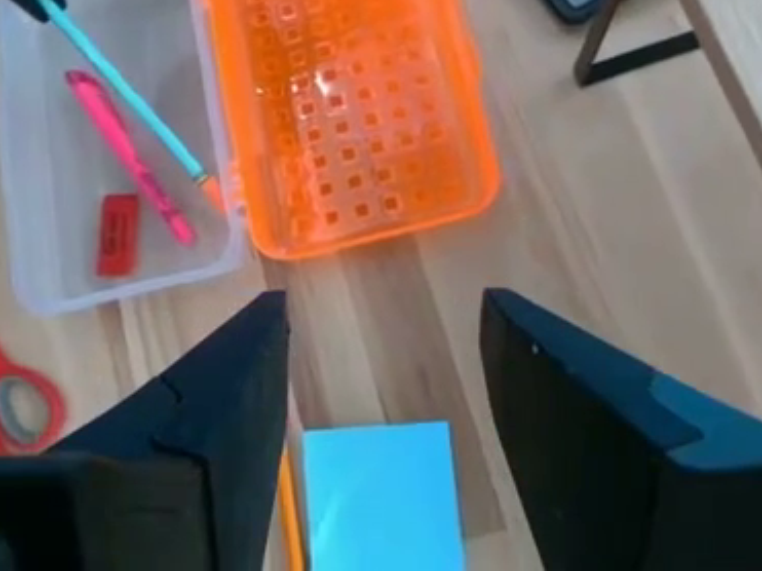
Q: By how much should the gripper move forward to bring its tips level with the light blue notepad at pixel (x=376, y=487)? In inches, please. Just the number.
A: 6.7
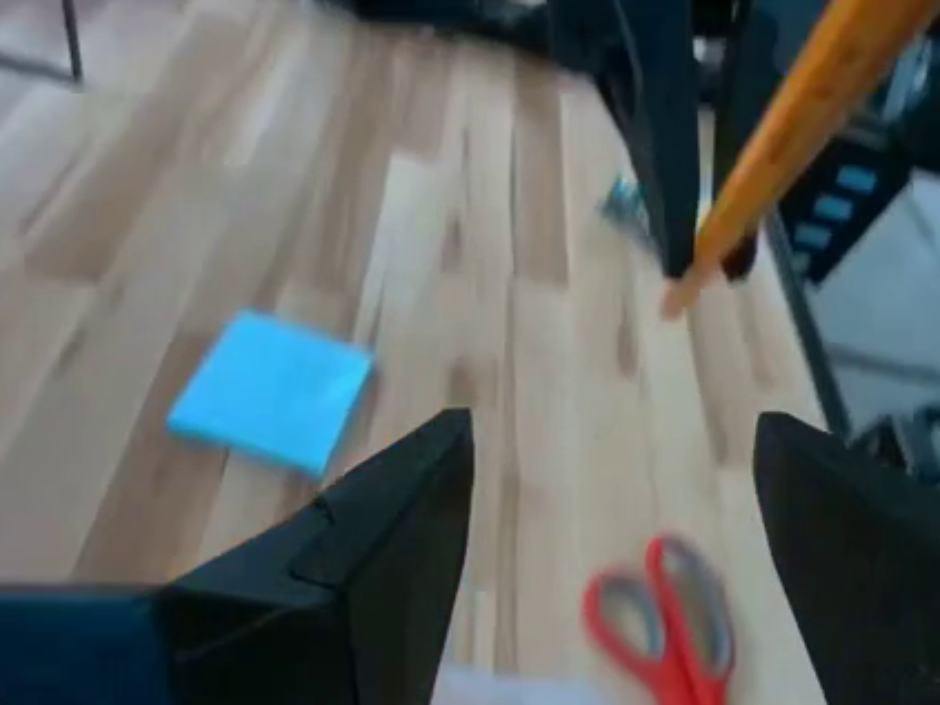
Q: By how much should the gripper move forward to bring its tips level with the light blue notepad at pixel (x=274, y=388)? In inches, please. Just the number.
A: 9.4
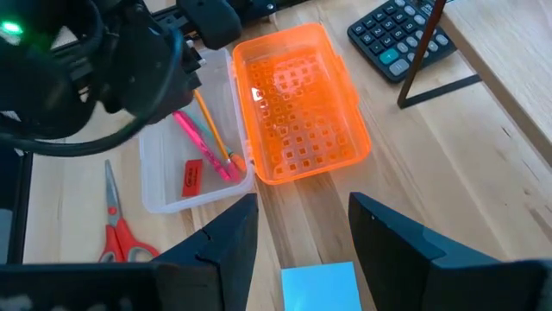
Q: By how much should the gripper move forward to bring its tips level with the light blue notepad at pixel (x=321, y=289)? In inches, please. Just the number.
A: 4.8
